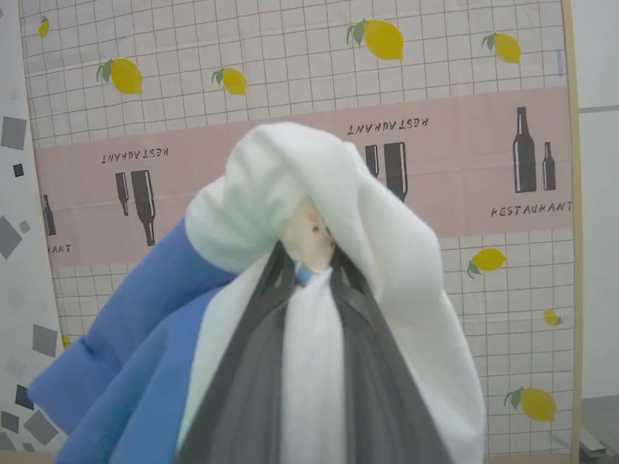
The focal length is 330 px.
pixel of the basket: Not found
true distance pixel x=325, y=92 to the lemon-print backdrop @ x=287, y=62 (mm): 109
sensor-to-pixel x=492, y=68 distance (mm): 717
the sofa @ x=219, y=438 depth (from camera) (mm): Not in the image
